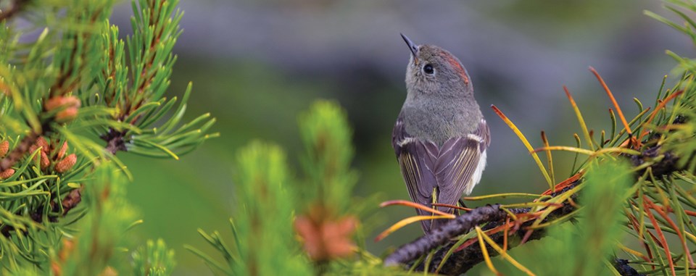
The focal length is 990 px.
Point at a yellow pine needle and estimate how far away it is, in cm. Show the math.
Position in the image: (589, 152)
Edge pixels: (535, 148), (639, 152)
Size in pixels = √((639 − 535)² + (152 − 148)²) = 104 px
True size ≈ 4.6 cm
Depth = focal length × true size / size in pixels = 990 × 4.6 / 104 = 43.8 cm
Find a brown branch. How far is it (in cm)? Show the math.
Position in the image: (445, 234)
Edge pixels: (384, 263), (499, 208)
Size in pixels = √((499 − 384)² + (263 − 208)²) = 127 px
True size ≈ 5.3 cm
Depth = focal length × true size / size in pixels = 990 × 5.3 / 127 = 41.3 cm
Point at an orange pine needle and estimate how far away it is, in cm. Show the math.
Position in the image: (525, 143)
Edge pixels: (491, 104), (552, 187)
Size in pixels = √((552 − 491)² + (187 − 104)²) = 103 px
True size ≈ 4.8 cm
Depth = focal length × true size / size in pixels = 990 × 4.8 / 103 = 46.1 cm
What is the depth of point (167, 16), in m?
0.448
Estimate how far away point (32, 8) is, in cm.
37.8
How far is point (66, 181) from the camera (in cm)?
43.9
